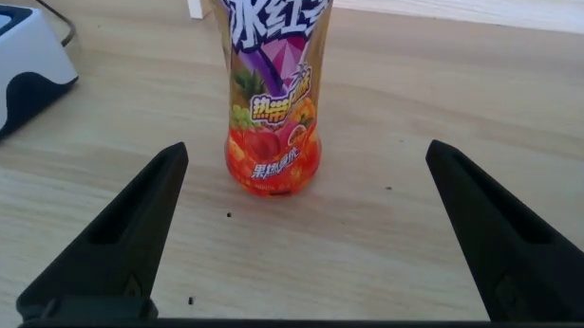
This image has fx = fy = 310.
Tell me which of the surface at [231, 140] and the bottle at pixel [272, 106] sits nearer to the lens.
The bottle at pixel [272, 106]

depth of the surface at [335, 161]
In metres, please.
0.227 metres

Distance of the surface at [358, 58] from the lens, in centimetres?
33.7 centimetres

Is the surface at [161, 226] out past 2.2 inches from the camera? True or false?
True

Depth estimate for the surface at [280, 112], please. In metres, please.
0.153 metres

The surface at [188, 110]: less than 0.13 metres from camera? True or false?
False

